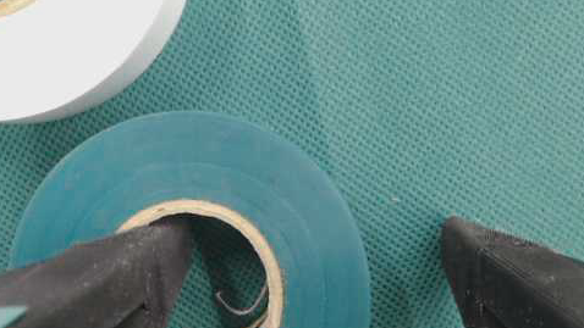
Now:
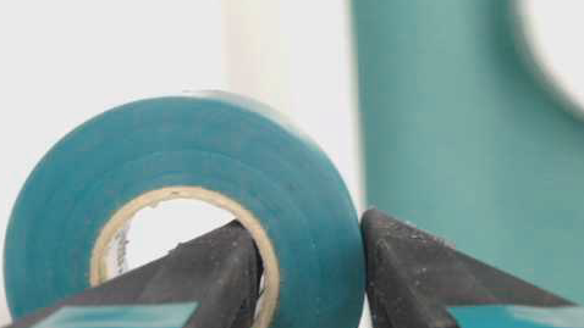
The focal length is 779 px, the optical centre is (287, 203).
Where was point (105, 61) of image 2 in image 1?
out of view
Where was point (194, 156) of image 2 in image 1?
moved
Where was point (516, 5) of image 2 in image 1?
out of view
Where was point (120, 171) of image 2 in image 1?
moved
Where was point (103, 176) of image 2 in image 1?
moved
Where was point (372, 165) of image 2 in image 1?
out of view
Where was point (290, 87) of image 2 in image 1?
out of view
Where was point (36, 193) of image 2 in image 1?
moved
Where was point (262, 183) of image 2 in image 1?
moved
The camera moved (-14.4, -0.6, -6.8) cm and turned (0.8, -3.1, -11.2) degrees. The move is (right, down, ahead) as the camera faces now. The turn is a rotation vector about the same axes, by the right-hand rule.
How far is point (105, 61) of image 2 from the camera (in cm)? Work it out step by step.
In image 1: out of view, so can't triangulate
Depth by eye ≈ 24.0 cm
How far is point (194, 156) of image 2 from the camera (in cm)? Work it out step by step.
In image 1: it moved, so can't triangulate
Depth by eye ≈ 14.1 cm
